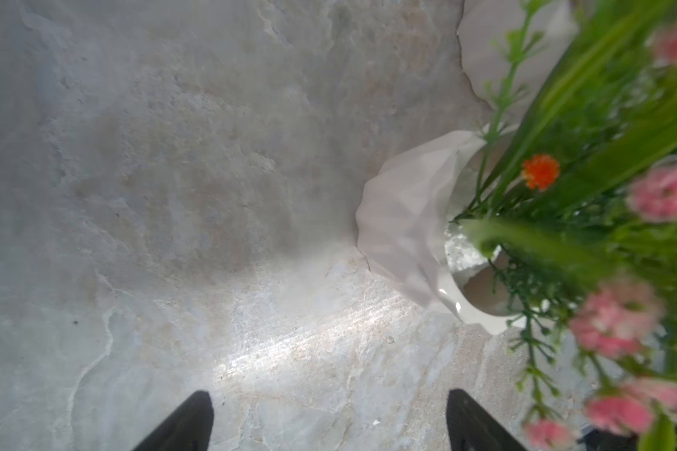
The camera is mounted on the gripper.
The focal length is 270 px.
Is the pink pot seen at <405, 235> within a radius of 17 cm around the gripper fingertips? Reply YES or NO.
YES.
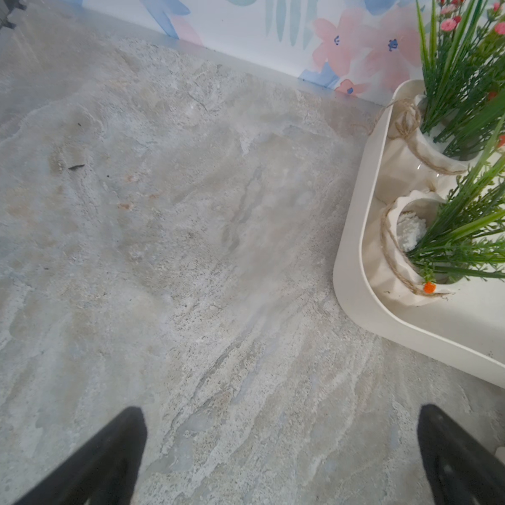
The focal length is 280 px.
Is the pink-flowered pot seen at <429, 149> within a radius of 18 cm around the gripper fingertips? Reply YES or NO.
NO.
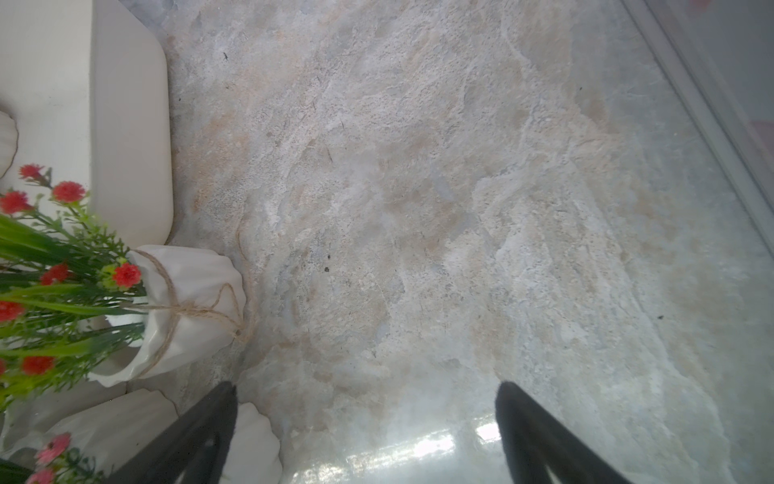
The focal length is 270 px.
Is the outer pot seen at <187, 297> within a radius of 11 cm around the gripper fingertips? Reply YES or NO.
NO.
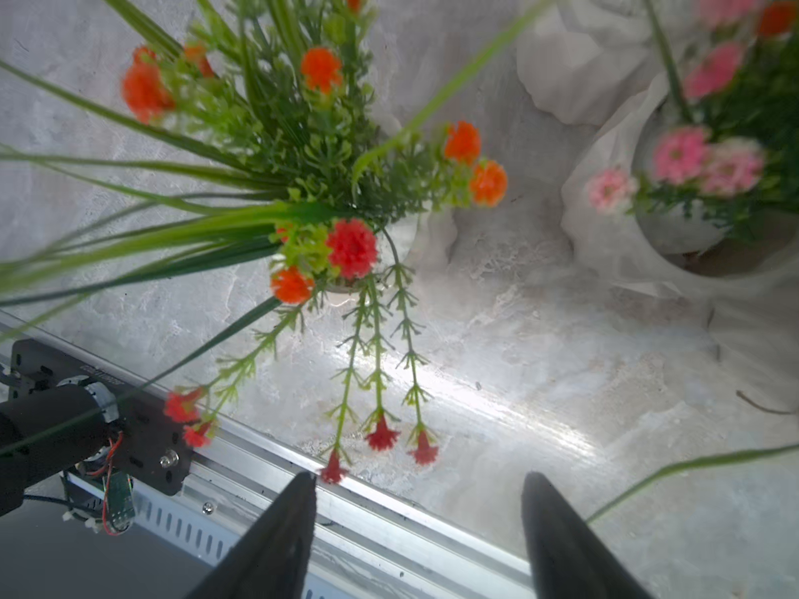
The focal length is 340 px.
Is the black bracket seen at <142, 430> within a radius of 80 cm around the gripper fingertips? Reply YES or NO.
YES.
